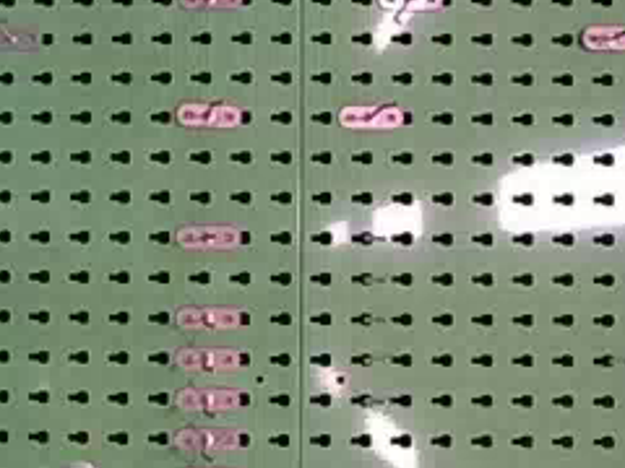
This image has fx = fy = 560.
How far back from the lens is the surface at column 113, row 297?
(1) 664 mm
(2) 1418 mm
1
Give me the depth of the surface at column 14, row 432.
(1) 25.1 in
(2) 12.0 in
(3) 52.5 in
1
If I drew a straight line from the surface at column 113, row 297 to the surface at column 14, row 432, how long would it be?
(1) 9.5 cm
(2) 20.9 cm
2
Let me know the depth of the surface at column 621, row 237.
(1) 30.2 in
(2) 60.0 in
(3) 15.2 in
1
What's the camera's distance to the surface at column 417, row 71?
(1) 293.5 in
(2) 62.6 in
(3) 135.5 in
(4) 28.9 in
4
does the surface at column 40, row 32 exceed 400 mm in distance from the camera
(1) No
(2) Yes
2
